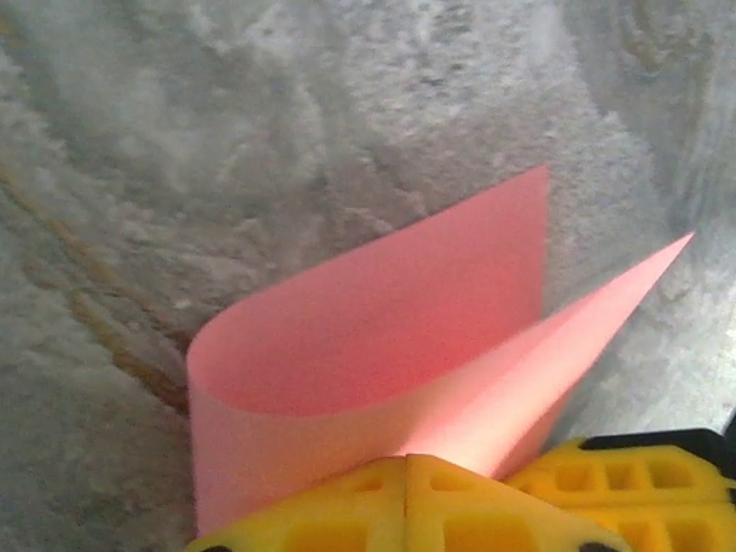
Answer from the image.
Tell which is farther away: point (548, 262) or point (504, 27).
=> Point (548, 262), by depth.
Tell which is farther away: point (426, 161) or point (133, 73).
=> Point (426, 161), by depth.
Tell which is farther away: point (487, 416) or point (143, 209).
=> Point (487, 416), by depth.
